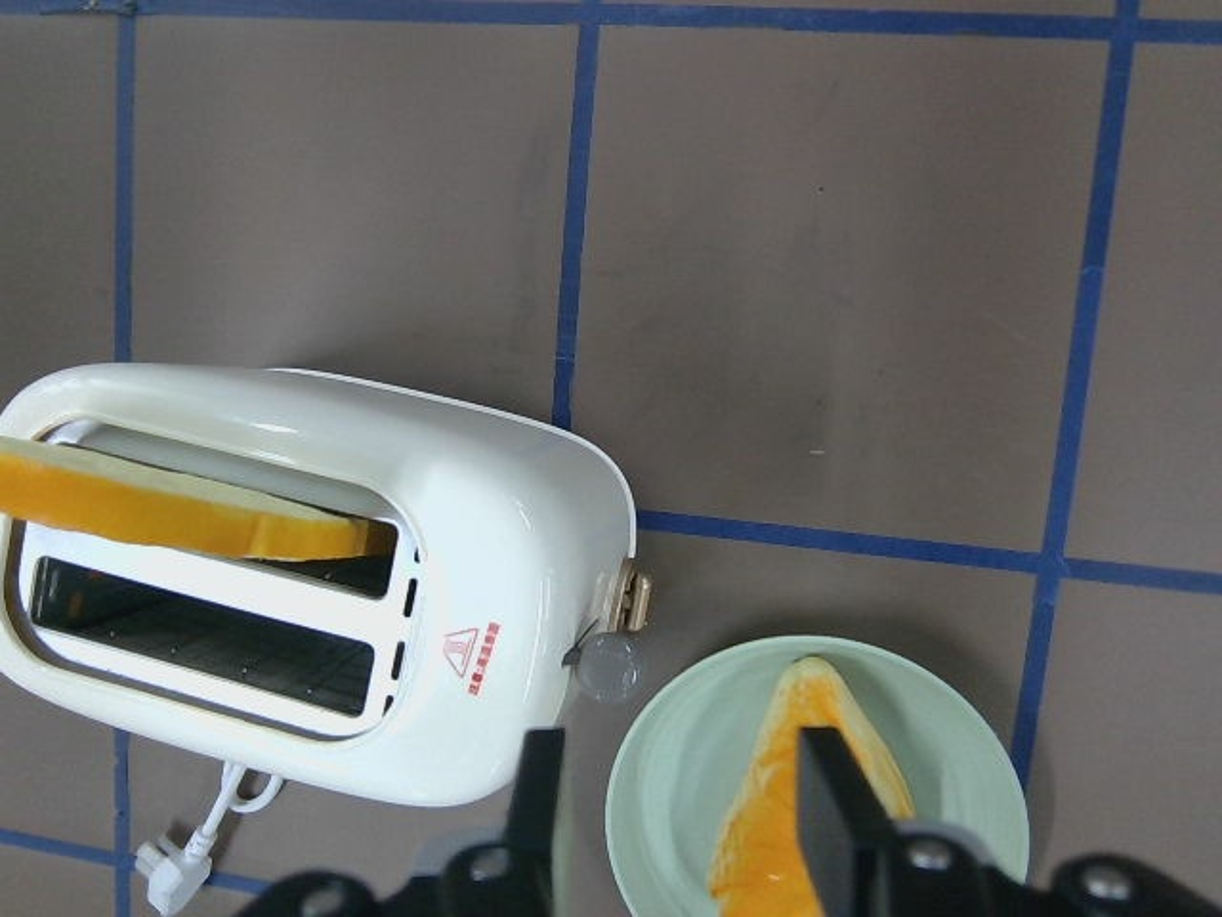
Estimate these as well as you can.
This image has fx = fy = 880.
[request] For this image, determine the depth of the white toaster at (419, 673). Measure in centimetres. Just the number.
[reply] 29.4
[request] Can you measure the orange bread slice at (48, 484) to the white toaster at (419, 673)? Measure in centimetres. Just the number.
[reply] 12.4
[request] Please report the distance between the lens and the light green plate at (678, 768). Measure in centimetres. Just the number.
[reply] 45.5
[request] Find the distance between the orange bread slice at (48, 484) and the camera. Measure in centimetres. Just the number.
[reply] 22.4
